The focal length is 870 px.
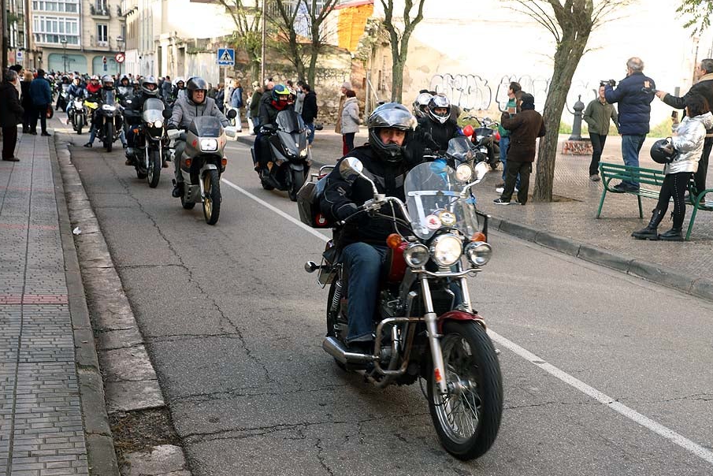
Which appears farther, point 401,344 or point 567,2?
point 567,2

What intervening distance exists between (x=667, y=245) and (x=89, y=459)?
8.15 m

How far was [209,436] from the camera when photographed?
14.7 feet

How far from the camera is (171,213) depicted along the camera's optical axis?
39.5ft

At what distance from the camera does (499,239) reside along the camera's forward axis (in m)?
11.1

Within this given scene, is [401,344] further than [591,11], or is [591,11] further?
[591,11]

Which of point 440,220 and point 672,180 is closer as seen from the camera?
point 440,220

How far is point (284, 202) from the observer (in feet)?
44.5

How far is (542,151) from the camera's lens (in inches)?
554

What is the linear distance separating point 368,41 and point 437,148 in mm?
31008

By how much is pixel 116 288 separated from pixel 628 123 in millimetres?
9714

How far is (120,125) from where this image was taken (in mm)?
21973

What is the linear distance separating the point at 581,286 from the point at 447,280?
4.33 m

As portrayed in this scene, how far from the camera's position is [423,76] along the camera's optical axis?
118ft

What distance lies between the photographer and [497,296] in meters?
7.73

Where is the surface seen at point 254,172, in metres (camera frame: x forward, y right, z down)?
(17.87, -2.11, -1.34)

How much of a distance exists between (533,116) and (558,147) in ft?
43.1

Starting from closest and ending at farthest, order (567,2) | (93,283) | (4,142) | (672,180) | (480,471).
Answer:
(480,471)
(93,283)
(672,180)
(567,2)
(4,142)

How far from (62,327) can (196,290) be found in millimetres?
1838

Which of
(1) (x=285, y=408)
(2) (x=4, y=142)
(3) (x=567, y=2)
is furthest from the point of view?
(2) (x=4, y=142)

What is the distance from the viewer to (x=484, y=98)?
36.1 metres

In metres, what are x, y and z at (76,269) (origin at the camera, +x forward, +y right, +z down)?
(7.81, -2.51, 0.28)

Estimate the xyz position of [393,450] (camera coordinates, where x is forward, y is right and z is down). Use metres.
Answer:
(4.34, 0.19, 1.06)
